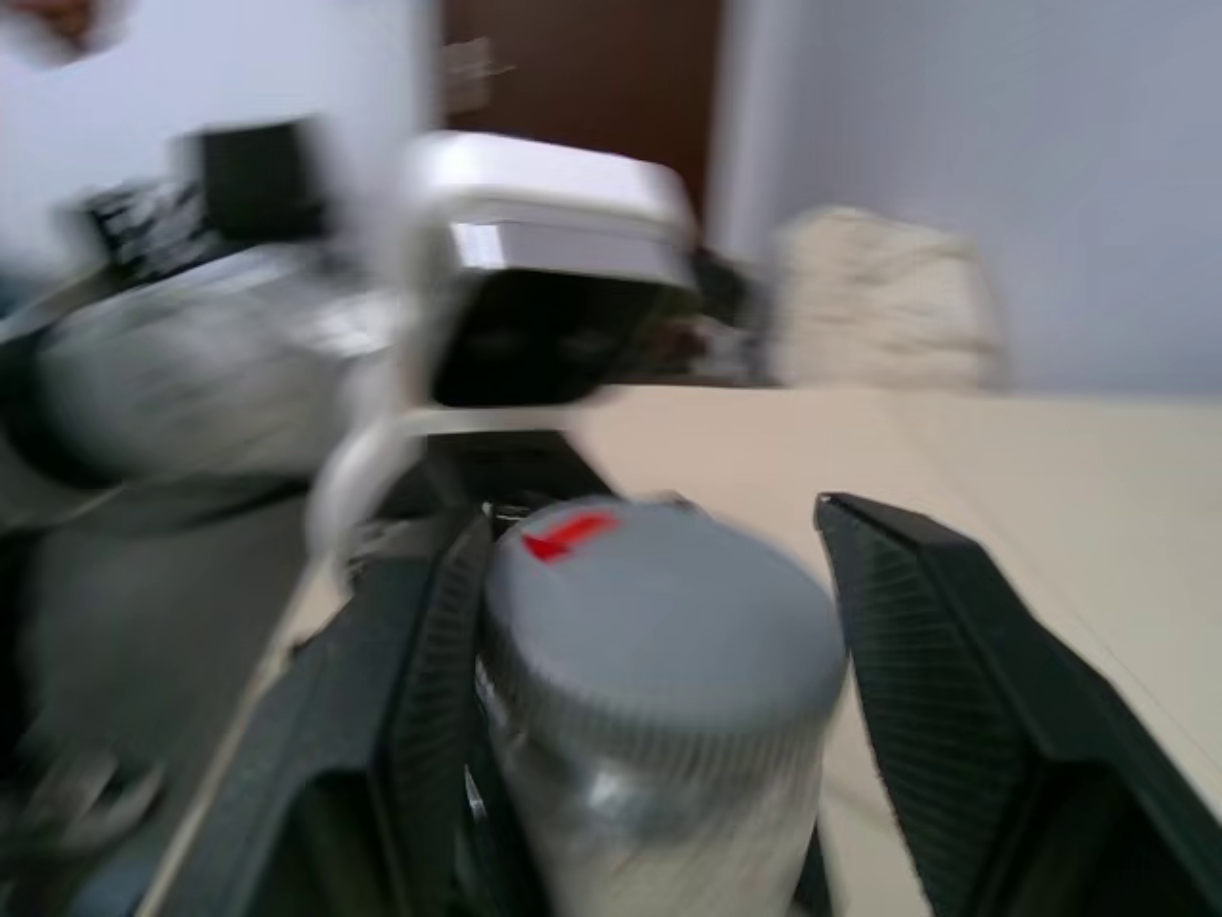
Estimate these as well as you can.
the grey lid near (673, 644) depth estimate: 3.4 in
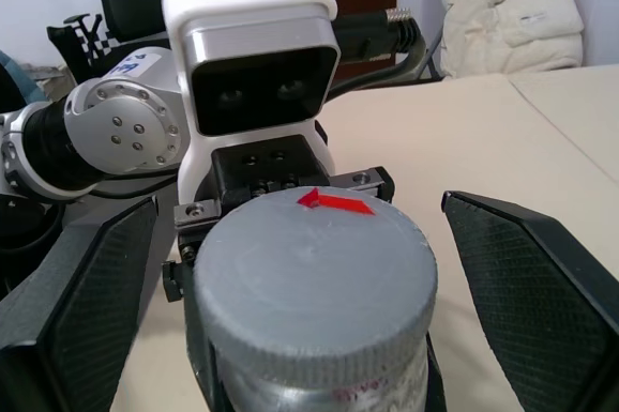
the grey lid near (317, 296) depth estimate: 2.8 in
